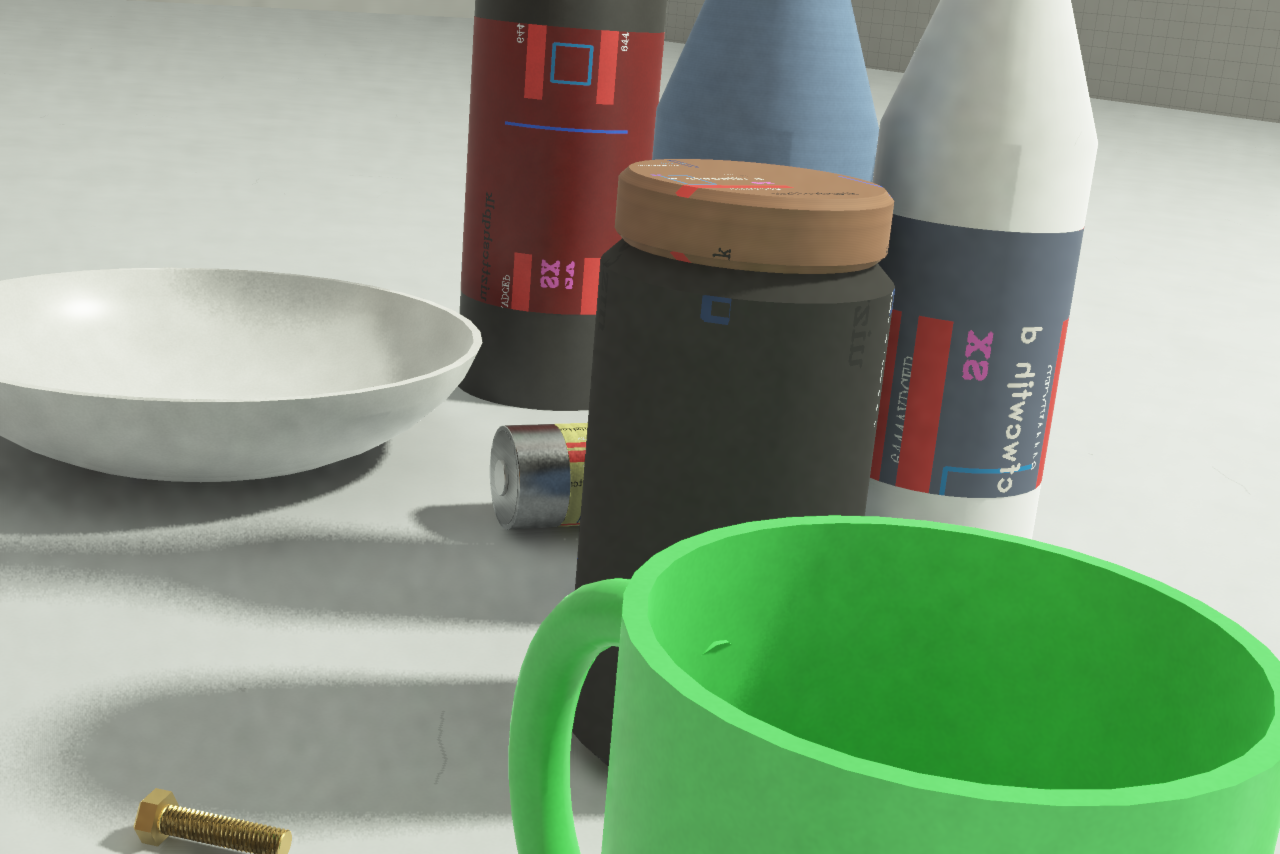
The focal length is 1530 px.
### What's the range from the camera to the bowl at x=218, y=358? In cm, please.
about 60.3 cm

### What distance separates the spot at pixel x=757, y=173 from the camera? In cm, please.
about 33.1 cm

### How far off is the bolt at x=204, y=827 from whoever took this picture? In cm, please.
about 30.0 cm

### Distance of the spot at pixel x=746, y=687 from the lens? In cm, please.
about 21.8 cm

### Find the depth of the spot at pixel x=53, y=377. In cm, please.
about 56.2 cm

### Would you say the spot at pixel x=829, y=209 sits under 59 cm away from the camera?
yes

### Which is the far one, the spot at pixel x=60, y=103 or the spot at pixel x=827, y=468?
the spot at pixel x=60, y=103

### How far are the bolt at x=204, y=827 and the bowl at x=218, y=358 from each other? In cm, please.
about 33.1 cm

